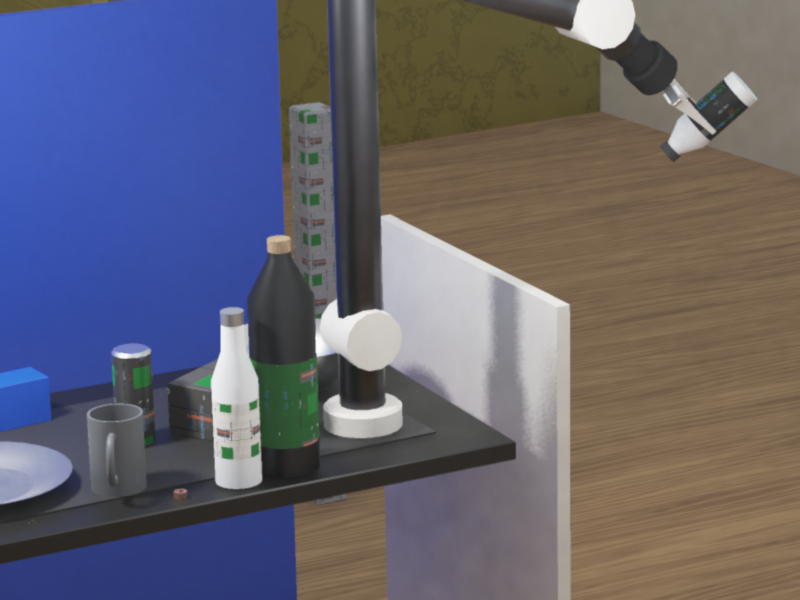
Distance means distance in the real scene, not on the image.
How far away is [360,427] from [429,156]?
4279mm

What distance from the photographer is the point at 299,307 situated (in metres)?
3.44

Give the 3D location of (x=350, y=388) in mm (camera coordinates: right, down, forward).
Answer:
(-67, 120, 3639)

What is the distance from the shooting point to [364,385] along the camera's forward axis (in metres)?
3.63

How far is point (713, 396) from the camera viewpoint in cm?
579.0

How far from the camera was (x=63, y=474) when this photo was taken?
3479mm

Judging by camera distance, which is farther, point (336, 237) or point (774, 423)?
point (774, 423)

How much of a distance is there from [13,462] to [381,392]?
0.50m

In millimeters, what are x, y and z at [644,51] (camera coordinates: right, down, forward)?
(333, -338, 3663)

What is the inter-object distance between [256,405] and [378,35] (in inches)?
178.08

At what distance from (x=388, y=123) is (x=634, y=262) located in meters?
1.42

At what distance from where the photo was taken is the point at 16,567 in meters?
4.18

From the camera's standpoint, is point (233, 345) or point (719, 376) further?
point (719, 376)

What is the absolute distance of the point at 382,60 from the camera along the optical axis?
7.91 m

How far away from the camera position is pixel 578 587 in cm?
481.9

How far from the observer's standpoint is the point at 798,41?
746.8 centimetres

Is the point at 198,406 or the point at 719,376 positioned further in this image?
the point at 719,376
